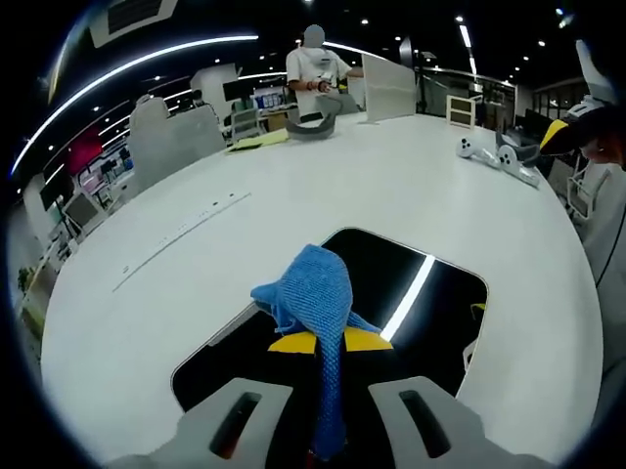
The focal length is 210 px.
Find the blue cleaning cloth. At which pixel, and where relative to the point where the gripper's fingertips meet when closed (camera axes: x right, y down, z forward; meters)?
(318, 303), offset (-0.001, -0.015, -0.014)

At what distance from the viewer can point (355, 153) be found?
44.7 cm

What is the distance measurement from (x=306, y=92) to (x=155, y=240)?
1.402 meters

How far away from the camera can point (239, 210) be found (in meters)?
0.293

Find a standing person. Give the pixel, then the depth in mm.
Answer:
(318, 68), 1093 mm

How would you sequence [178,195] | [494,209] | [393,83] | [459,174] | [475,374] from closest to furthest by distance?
[475,374] < [494,209] < [459,174] < [178,195] < [393,83]

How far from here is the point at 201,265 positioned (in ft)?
0.671

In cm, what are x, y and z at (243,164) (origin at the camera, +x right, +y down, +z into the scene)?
(-22.1, -20.2, 50.2)

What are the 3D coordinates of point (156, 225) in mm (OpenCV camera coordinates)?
(-329, -28, 306)

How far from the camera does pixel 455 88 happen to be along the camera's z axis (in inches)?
159.98

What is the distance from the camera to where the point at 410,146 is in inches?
19.05

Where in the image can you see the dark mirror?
(430, 322)

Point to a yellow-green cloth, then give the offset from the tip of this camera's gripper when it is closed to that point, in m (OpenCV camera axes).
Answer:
(256,141), offset (-0.270, -0.444, 0.607)

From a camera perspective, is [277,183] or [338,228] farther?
[277,183]

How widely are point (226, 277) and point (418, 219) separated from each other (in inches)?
8.65

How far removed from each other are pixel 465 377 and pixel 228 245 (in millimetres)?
262

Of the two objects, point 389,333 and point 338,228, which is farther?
point 338,228

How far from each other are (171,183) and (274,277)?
62.7cm

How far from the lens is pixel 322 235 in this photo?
220mm

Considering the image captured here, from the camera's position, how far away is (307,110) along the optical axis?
4.211 feet

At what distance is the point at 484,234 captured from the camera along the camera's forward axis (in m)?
0.189

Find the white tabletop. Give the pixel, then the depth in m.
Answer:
(342, 176), 0.344 m
